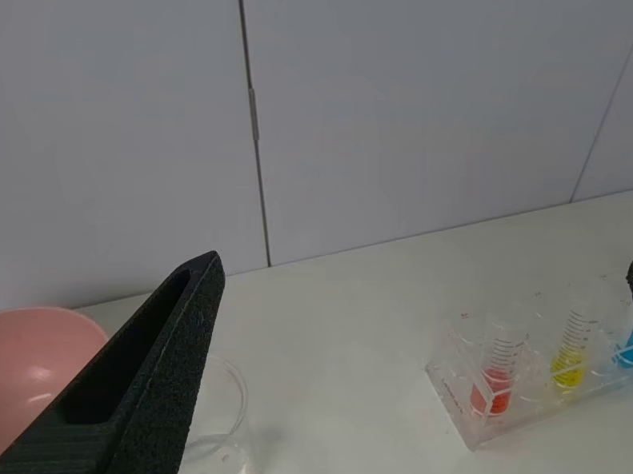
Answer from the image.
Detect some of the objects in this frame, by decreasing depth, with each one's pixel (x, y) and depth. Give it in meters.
1. tube with yellow liquid: [568, 368], 0.424 m
2. tube with red liquid: [506, 336], 0.363 m

